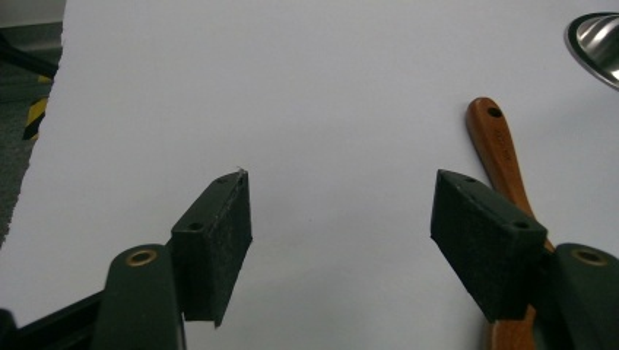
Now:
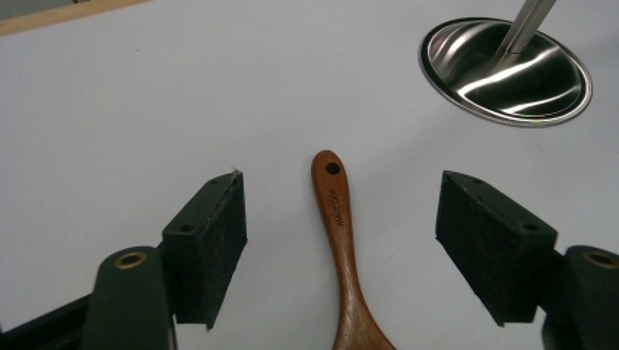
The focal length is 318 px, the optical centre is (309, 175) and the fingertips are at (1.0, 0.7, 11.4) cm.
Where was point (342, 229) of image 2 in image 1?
[510, 163]
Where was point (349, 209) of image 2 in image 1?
[513, 148]
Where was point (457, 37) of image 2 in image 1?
[604, 24]
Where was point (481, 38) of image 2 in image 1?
out of view
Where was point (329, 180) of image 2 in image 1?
[492, 121]
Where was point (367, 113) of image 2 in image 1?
[517, 76]
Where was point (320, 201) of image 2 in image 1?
[480, 139]
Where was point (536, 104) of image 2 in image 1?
out of view
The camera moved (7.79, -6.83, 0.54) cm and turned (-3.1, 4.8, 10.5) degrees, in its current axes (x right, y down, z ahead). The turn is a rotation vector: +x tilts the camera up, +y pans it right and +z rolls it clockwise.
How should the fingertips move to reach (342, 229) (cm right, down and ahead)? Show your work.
Same point in image 1: (510, 163)
Lens distortion: small
With the camera's turn undone = (510, 163) rotated by (3.1, -4.8, -10.5) degrees = (469, 114)
Disparity in x = 469 - 342 = 127 px
Pixels from centre = 469 - 309 = 160 px
Depth = (focal length · move right - pixels from centre · move ahead) / disparity = (318 · 7.79 - 160 · 0.54) / 127 = (2477.22 - 86.4) / 127 = 2390.82 / 127 = 18.8 cm
Right of the camera = (x - centre x) · depth / focal length = (342 - 309) · 18.8 / 318 = 2.0 cm
Down from the camera = (y - centre y) · depth / focal length = (229 - 175) · 18.8 / 318 = 3.2 cm
Offset = (right, down, depth) - fingertips = (2.0, 3.2, 18.8) - (1.0, 0.7, 11.4) = (1.0, 2.5, 7.4) cm
Would the fingertips close on that exact spot? no
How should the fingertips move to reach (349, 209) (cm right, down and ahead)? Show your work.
Same point in image 1: (513, 148)
Lens distortion: small
With the camera's turn undone = (513, 148) rotated by (3.1, -4.8, -10.5) degrees = (470, 99)
Disparity in x = 470 - 349 = 121 px
Pixels from centre = 470 - 309 = 161 px
Depth = (focal length · move right - pixels from centre · move ahead) / disparity = (318 · 7.79 - 161 · 0.54) / 121 = (2477.22 - 86.94) / 121 = 2390.28 / 121 = 19.8 cm
Right of the camera = (x - centre x) · depth / focal length = (349 - 309) · 19.8 / 318 = 2.5 cm
Down from the camera = (y - centre y) · depth / focal length = (209 - 175) · 19.8 / 318 = 2.1 cm
Offset = (right, down, depth) - fingertips = (2.5, 2.1, 19.8) - (1.0, 0.7, 11.4) = (1.5, 1.4, 8.4) cm
Would the fingertips close on that exact spot? no
